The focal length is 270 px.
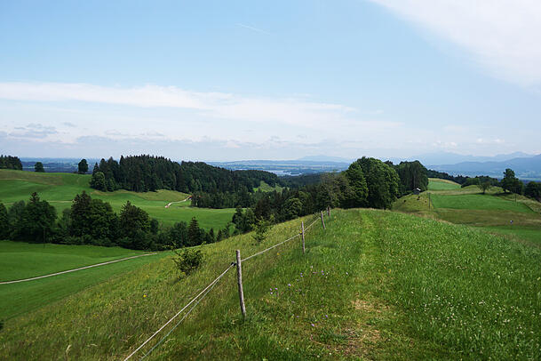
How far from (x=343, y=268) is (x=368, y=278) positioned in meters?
0.98

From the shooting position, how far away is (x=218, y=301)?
781cm

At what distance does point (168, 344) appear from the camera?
581 centimetres

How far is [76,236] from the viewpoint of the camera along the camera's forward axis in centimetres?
7062

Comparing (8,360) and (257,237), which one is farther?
(257,237)

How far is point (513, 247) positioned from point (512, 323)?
12027mm

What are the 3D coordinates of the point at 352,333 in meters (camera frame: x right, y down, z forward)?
(1.98, 3.72, 6.44)

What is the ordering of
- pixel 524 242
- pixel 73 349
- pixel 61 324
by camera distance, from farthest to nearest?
pixel 524 242
pixel 61 324
pixel 73 349

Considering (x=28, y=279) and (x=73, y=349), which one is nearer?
(x=73, y=349)

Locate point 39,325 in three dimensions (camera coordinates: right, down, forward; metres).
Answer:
(-10.75, 6.76, 12.36)

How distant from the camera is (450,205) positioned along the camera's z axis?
74812 millimetres

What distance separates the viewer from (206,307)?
7590 millimetres

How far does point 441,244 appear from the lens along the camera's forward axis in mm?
14672

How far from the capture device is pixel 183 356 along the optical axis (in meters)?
5.38

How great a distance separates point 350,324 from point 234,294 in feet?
11.4

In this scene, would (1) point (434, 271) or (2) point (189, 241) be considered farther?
(2) point (189, 241)

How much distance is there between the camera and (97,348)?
5738 millimetres

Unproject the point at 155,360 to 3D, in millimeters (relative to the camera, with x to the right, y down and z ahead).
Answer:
(-2274, 3570, 5270)

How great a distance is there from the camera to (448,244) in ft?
49.1

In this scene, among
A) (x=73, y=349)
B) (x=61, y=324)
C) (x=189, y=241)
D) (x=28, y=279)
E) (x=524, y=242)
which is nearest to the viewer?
(x=73, y=349)

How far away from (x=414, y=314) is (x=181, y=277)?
1147 cm

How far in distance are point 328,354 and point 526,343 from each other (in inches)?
168

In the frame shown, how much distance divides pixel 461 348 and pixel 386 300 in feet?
8.64
